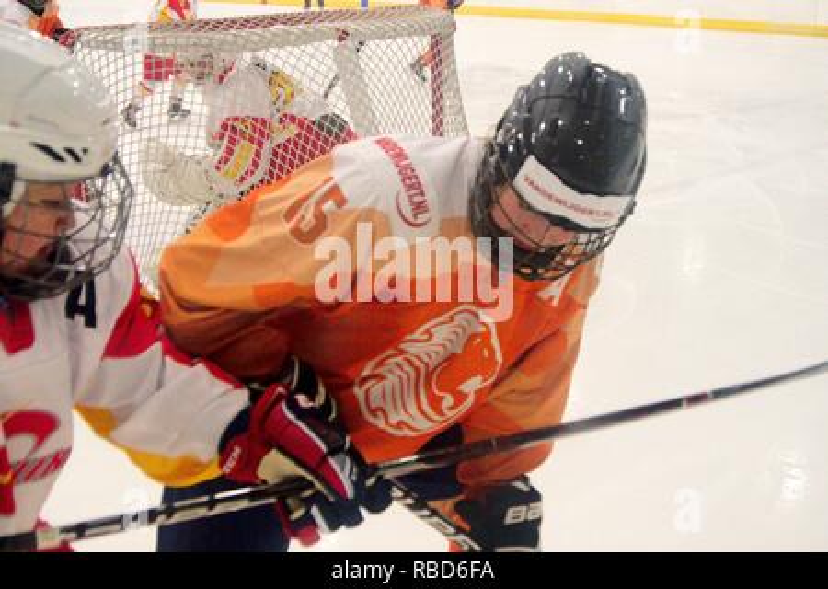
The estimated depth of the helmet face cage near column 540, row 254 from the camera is 222 cm.
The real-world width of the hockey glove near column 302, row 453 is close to 16 cm.
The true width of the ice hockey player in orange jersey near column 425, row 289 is 66 cm.
